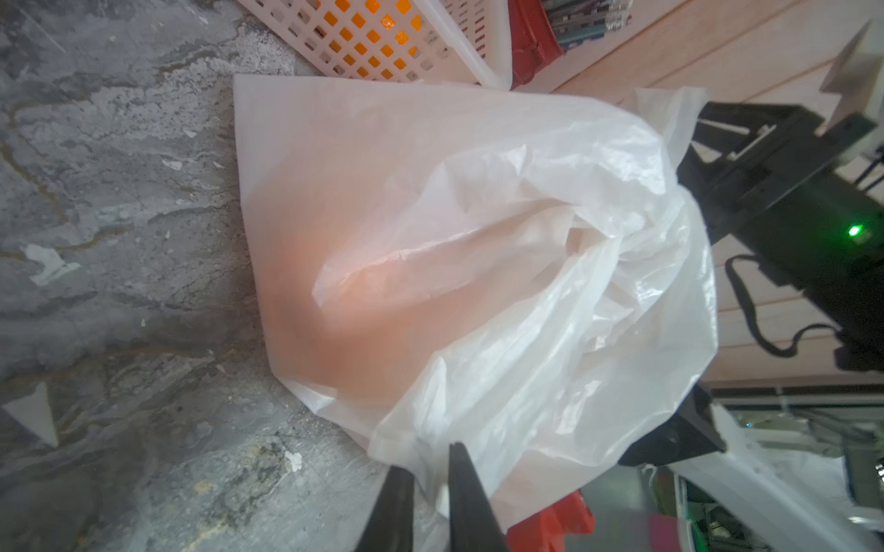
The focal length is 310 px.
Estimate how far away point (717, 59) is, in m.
0.393
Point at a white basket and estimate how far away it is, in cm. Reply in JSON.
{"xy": [388, 39], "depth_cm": 16.9}
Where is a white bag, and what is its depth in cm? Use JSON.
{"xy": [477, 234], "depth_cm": 10.2}
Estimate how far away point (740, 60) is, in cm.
38.4
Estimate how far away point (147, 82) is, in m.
0.150
